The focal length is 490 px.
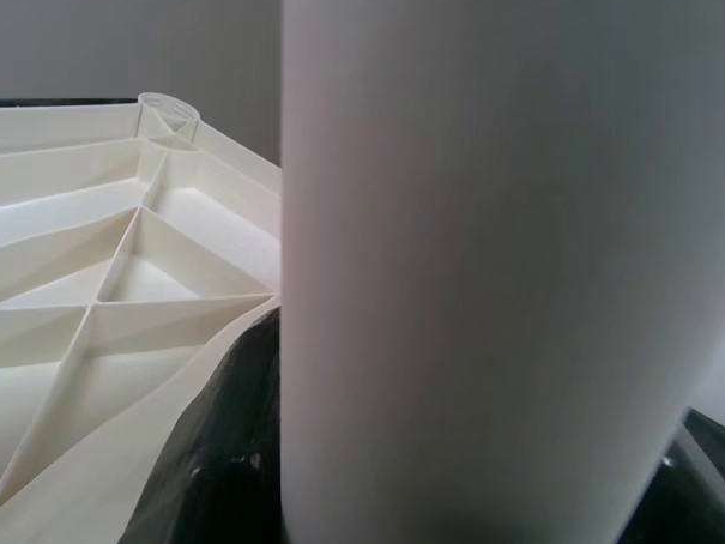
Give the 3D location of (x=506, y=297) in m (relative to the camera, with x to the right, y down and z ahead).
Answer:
(0.014, 0.003, 0.049)

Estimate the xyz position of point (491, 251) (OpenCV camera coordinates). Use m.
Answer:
(0.013, -0.002, 0.047)

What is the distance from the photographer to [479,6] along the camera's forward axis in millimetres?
40

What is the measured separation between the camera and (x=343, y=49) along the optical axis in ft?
0.15

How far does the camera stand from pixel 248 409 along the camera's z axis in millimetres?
61

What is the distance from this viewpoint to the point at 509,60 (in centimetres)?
4.1

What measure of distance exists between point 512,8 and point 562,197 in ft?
0.06

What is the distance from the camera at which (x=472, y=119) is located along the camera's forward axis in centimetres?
4.3

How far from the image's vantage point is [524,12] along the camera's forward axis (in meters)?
0.04

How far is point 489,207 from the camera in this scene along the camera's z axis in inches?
1.80

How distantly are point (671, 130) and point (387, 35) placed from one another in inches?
1.04

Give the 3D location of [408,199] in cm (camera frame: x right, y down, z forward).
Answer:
(0.4, -0.7, 4.7)

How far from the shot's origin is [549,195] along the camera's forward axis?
4.5 cm

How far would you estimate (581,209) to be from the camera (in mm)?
45

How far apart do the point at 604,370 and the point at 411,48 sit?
3.8 cm

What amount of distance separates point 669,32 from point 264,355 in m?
0.06
